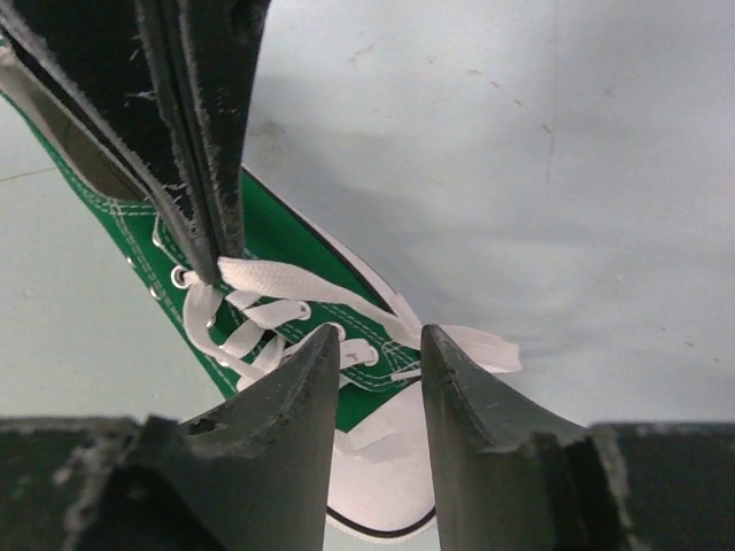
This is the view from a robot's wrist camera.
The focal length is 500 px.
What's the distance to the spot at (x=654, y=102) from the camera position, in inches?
~9.8 inches
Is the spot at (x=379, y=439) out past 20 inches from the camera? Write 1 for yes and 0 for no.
0
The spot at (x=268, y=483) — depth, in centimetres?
~7.9 centimetres
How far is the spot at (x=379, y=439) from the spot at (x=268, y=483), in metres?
~0.130 metres
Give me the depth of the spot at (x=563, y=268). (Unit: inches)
~9.7 inches
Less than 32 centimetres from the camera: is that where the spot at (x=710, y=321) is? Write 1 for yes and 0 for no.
1
